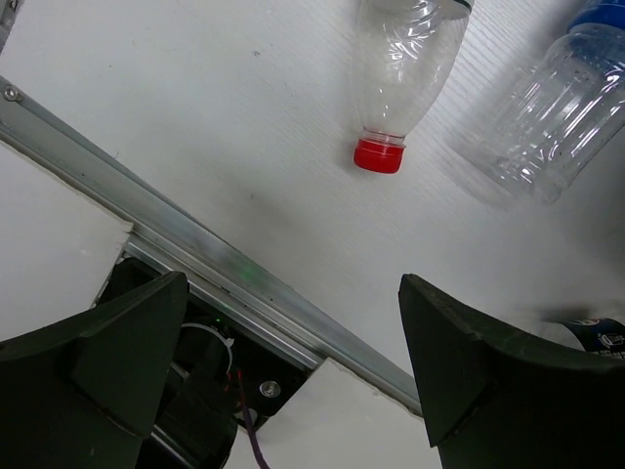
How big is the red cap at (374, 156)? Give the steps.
True size ≈ 3.1 cm
Opposite edges: (354, 153), (400, 161)
Apparent size = √((400 - 354)² + (161 - 153)²) = 47 px
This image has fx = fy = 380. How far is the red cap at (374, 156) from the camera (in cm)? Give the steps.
Depth = focal length · true size / apparent size = 380 · 3.1 / 47 = 25.1 cm
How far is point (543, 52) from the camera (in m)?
0.257
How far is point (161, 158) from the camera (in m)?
0.304
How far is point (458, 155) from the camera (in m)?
0.284
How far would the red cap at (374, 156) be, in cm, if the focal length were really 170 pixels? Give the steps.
Depth = focal length · true size / apparent size = 170 · 3.1 / 47 = 11.2 cm
